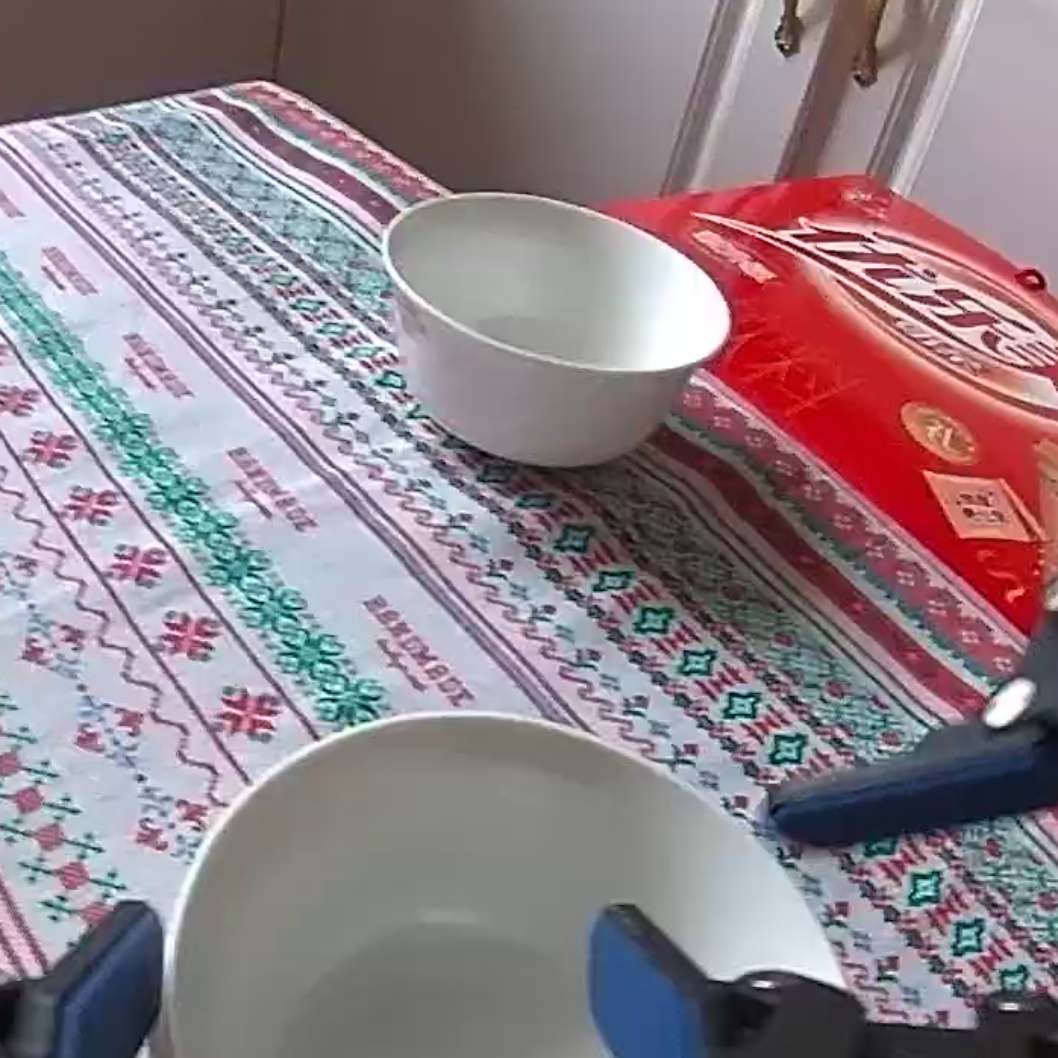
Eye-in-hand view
- Give the pixel coordinates of a patterned tablecloth. It may not be in the frame, in which case answer "none".
= 31,552
- Give the pixel coordinates of a large white bowl. It may not be in the frame, in which case answer "none".
= 470,946
- Is there a small white bowl in view?
= Yes.
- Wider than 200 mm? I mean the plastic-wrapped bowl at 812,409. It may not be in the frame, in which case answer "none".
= none
